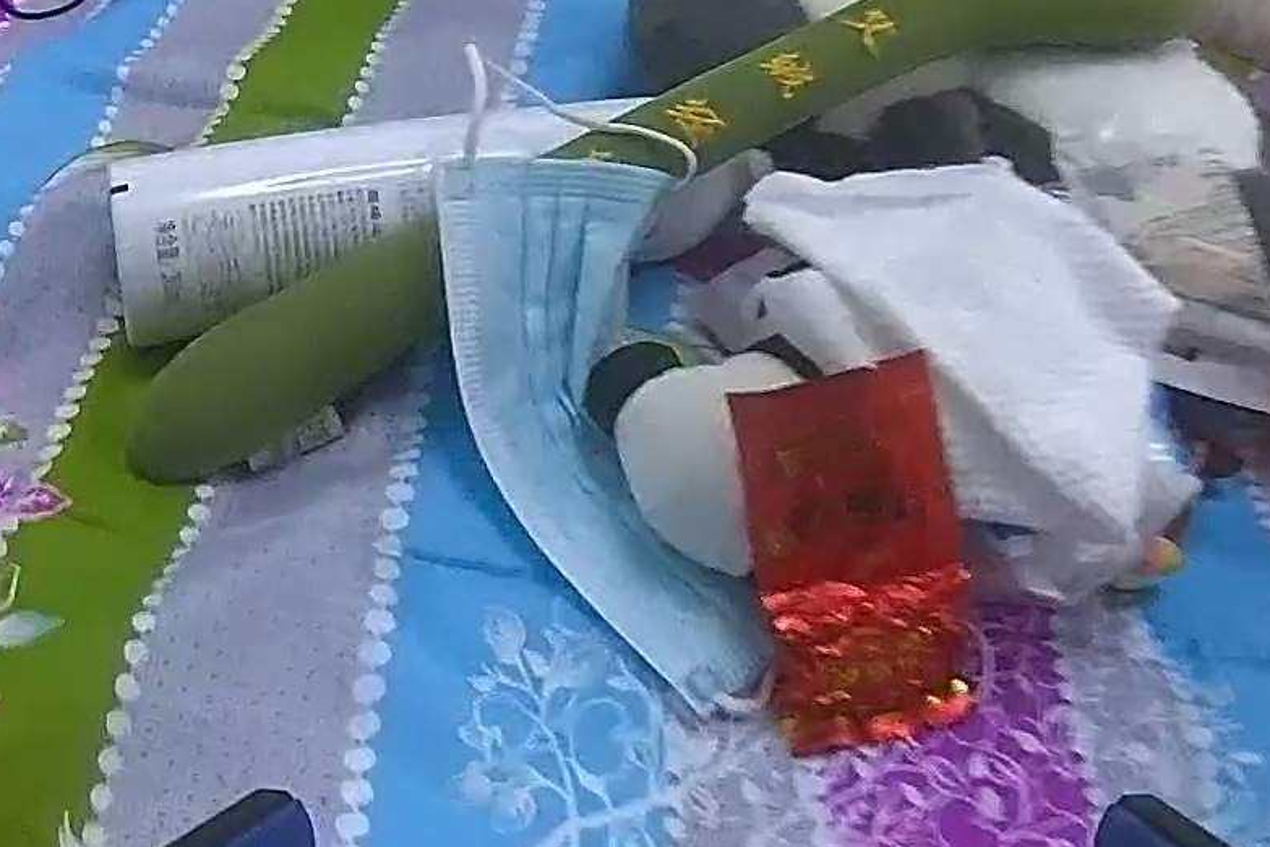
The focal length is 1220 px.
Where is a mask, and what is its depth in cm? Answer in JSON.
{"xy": [549, 348], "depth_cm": 35.7}
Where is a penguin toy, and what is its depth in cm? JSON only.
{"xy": [1197, 137], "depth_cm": 40.1}
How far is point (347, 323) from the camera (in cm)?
33.3
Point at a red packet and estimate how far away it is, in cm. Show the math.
Position in the image: (857, 558)
Opposite edges: (750, 569), (963, 538)
Size in pixels = √((963 − 750)² + (569 − 538)²) = 215 px
Actual size ≈ 5.7 cm
Distance from the camera = focal length × actual size ÷ size in pixels = 1220 × 5.7 ÷ 215 = 32.3 cm
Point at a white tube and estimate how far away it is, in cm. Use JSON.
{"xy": [289, 202], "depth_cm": 33.7}
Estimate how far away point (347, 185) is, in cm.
34.6
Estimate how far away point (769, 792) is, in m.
0.308
